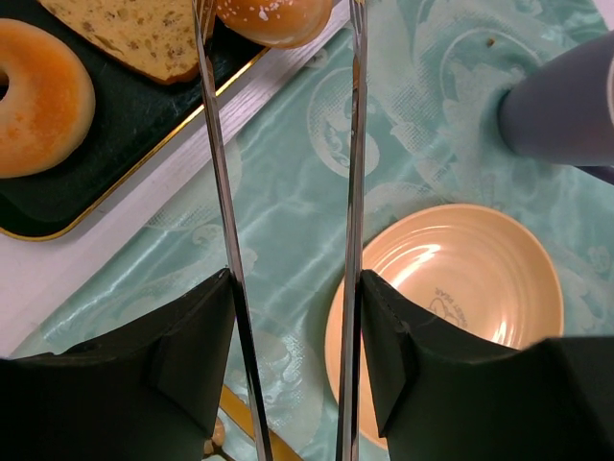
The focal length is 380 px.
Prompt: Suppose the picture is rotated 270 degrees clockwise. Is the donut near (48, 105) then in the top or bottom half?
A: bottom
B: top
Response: A

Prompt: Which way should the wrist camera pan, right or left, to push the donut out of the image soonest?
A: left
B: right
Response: B

